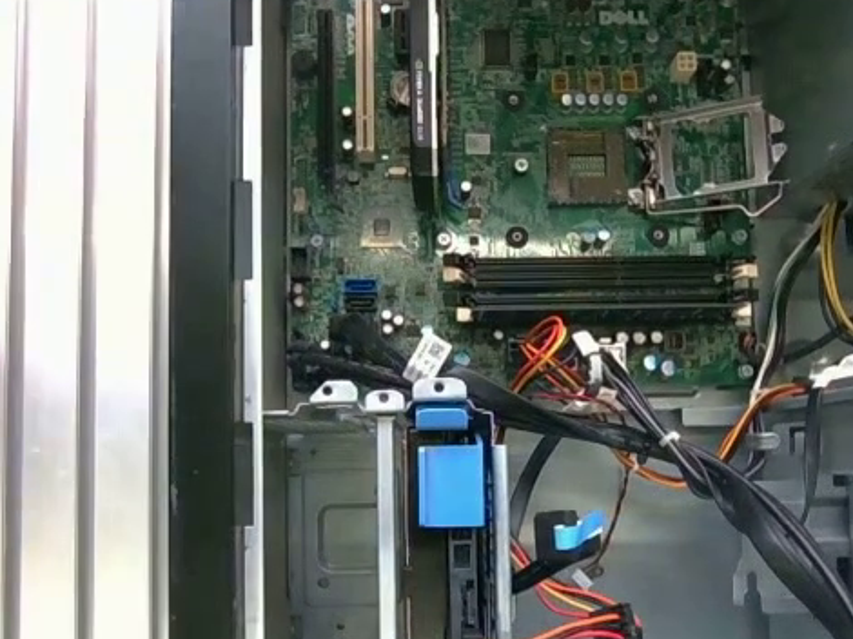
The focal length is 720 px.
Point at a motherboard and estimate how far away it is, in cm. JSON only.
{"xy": [476, 189], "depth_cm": 37.9}
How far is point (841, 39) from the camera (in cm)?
30.6
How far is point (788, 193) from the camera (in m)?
0.36
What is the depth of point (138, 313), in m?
0.39
